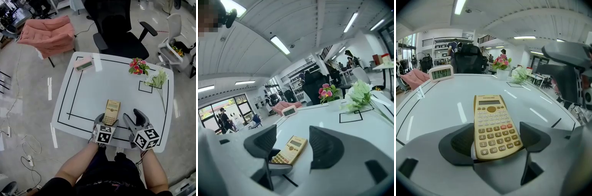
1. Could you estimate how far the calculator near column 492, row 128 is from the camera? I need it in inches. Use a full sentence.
The camera is separated from the calculator near column 492, row 128 by 3.8 inches.
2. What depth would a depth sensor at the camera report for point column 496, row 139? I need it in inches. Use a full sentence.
Point column 496, row 139 has a depth from the camera of 3.2 inches.
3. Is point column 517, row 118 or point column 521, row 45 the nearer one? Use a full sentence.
The nearer to the camera, of point column 517, row 118 and point column 521, row 45, is point column 517, row 118.
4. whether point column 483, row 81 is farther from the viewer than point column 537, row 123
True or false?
true
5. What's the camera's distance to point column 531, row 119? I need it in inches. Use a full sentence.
The scene depth at point column 531, row 119 is 5.3 inches.
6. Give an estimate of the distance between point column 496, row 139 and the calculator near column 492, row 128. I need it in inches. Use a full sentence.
The distance of point column 496, row 139 from the calculator near column 492, row 128 is about 0.8 inches.
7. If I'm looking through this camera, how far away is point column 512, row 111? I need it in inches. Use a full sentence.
The image puts point column 512, row 111 at a depth of 6.0 inches.
